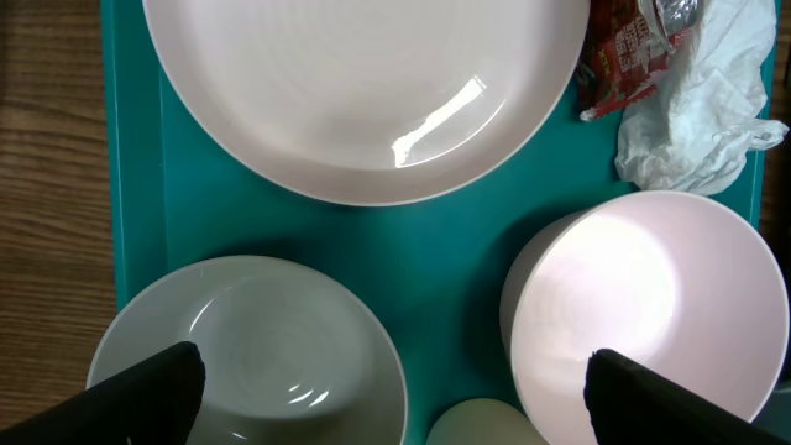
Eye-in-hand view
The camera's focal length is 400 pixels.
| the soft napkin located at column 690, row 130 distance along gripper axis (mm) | 104 |
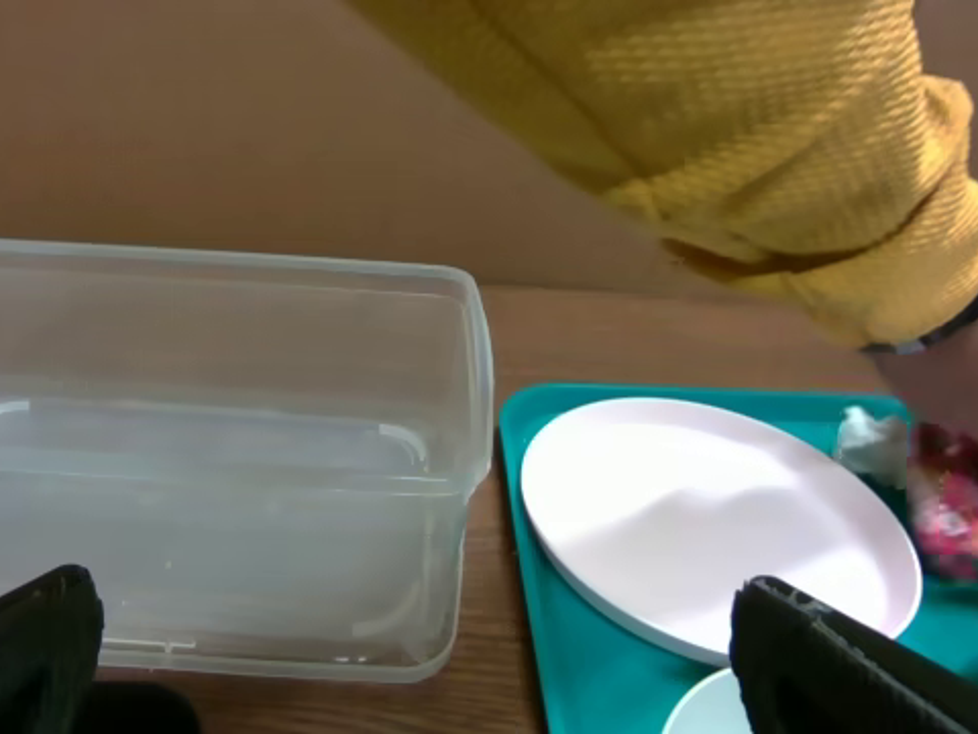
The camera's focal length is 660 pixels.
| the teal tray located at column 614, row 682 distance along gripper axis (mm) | 114 |
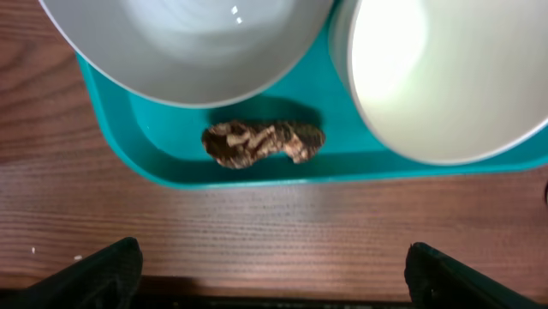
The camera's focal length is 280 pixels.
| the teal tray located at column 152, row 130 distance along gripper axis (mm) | 97 |
